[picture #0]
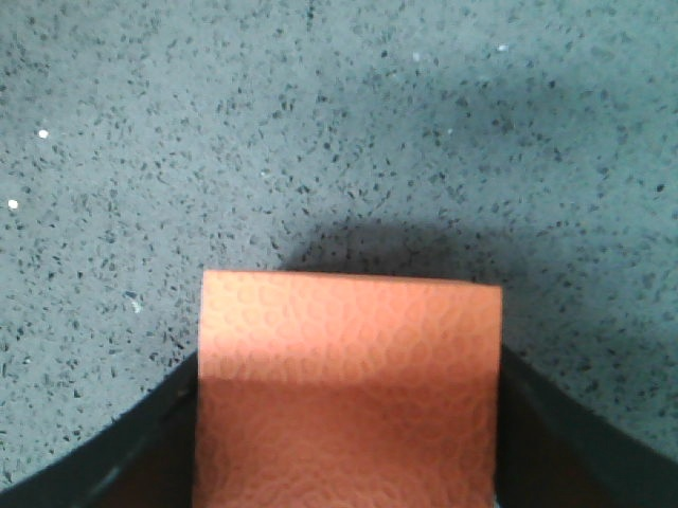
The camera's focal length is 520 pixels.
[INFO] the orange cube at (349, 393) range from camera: 3.7 in
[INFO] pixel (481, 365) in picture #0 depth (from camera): 3.8 in
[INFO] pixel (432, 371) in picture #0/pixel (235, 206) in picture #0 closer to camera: Pixel (432, 371) in picture #0
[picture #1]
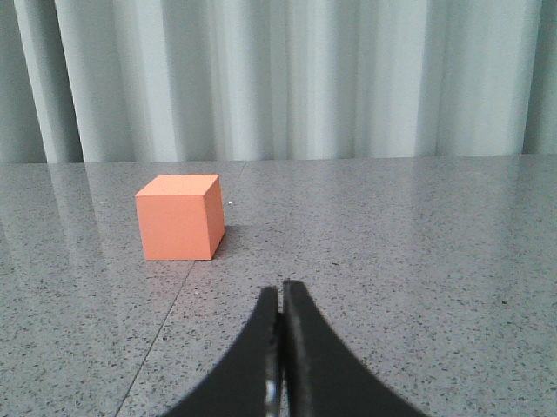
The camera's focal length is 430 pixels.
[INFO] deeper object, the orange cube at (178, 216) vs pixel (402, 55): Pixel (402, 55)
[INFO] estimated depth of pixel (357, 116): 27.7 in
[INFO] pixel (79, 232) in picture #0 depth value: 7.1 in
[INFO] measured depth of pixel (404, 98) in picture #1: 26.3 in
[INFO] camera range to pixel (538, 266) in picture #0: 6.4 in
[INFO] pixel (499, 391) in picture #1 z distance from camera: 9.0 in
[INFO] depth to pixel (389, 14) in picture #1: 25.0 in
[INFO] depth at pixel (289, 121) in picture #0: 7.0 in
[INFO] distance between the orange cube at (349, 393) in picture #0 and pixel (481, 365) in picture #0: 1.0 in
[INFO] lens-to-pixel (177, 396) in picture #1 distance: 9.2 in
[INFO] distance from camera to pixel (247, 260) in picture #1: 14.9 in
